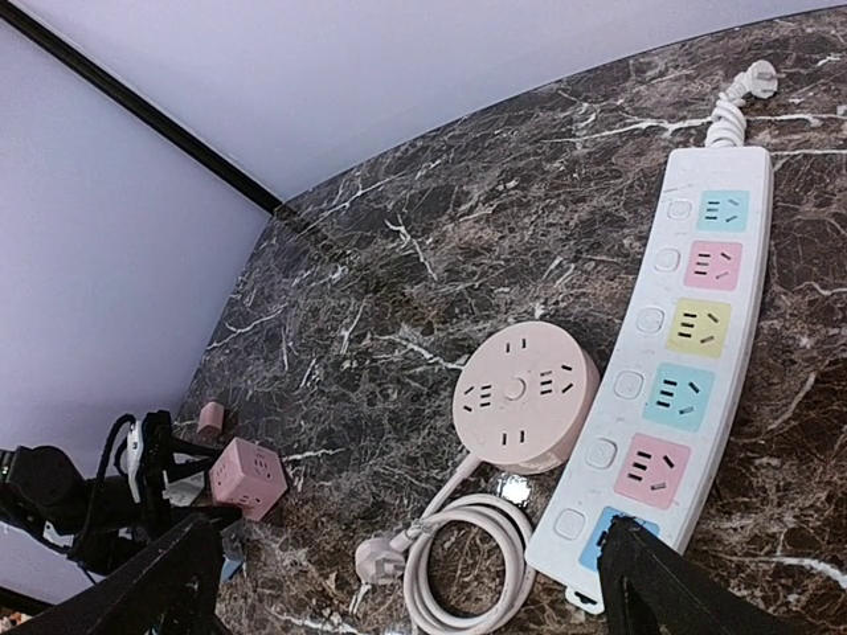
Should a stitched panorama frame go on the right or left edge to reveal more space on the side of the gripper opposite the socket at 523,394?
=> Left
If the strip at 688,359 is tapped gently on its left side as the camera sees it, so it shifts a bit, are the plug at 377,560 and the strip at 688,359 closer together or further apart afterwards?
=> Further apart
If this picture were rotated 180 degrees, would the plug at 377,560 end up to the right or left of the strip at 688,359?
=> Right
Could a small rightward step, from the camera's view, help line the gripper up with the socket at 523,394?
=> Yes
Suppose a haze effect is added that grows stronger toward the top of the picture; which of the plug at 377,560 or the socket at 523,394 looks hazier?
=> The socket
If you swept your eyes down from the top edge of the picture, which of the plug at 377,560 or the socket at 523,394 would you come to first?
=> The socket
